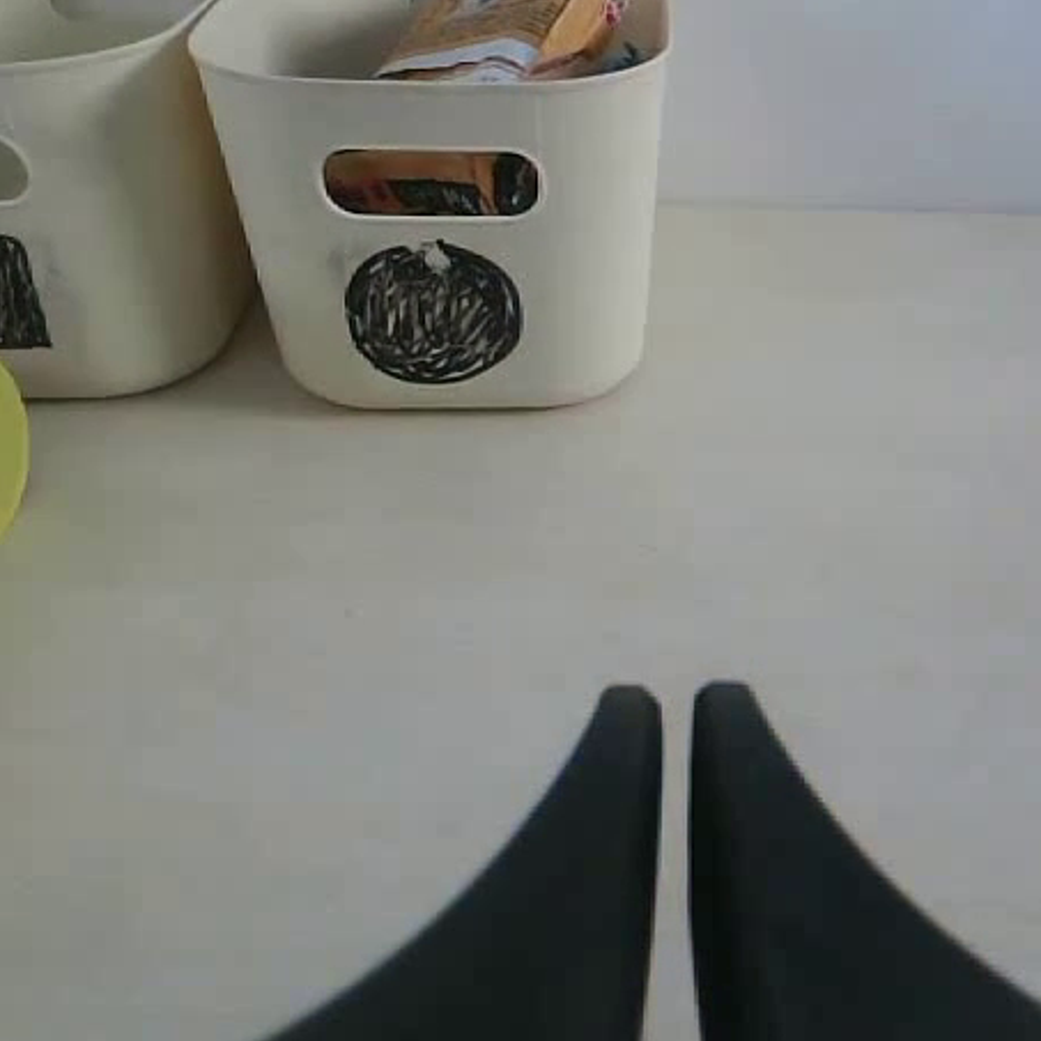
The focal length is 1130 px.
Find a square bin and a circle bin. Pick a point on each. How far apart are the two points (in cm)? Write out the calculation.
Square bin: pixel (97, 233), depth ≈ 43.5 cm
Circle bin: pixel (603, 233), depth ≈ 43.8 cm
Difference in the image plane ≈ 19.2 cm
Depth difference = 43.8 - 43.5 = 0.3 cm
Straight-line distance = sqrt(difference in the image plane^2 + depth difference^2) = sqrt(19.2^2 + 0.3^2) = 19.2 cm
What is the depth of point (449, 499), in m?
0.437
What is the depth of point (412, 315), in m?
0.445
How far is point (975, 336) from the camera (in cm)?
55.3
